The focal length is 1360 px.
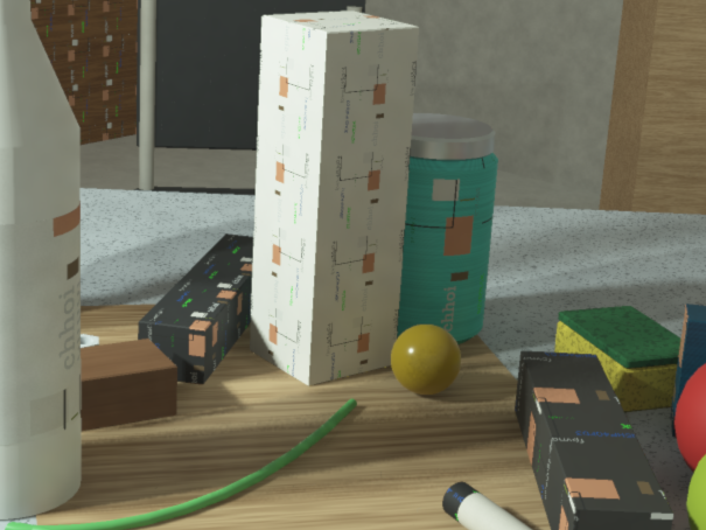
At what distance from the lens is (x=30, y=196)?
0.617m

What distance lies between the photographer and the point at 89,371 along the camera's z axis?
759 mm

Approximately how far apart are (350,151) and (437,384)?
0.148 m

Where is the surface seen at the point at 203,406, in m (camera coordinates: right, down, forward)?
(-0.088, 0.083, 0.799)

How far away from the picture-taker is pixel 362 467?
73.7 centimetres

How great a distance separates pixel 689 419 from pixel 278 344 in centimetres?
26.5

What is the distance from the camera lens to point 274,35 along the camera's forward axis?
0.807 m

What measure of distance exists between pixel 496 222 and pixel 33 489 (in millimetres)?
624

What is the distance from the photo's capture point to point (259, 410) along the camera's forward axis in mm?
799

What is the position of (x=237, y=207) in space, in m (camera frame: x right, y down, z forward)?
(-0.102, -0.051, 1.199)

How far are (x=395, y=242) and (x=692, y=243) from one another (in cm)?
42.3

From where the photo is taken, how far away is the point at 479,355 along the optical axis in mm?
900

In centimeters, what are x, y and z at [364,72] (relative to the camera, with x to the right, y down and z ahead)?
(0.7, -11.2, 79.1)

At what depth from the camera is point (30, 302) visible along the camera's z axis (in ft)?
2.076

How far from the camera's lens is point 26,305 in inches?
24.88

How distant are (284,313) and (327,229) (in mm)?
68

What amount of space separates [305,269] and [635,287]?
0.340m

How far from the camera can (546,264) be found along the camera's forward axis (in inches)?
43.13
